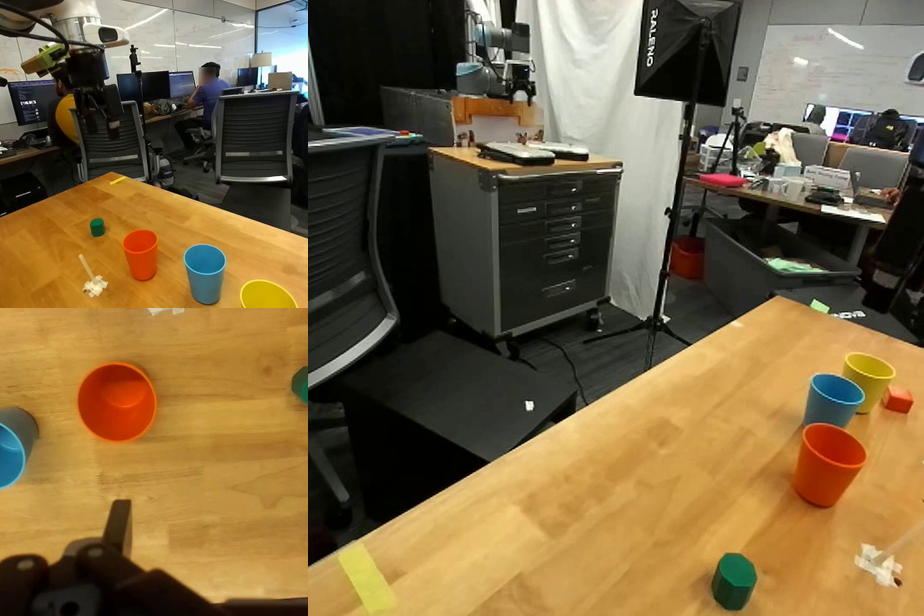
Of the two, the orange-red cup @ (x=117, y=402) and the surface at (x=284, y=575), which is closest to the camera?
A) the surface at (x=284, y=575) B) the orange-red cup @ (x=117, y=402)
B
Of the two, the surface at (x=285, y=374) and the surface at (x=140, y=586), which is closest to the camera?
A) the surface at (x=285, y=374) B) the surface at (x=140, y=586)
B
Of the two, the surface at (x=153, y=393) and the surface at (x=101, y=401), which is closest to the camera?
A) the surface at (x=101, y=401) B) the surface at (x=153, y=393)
B
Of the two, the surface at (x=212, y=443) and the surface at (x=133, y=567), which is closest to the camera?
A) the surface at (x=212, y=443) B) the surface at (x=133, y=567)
B
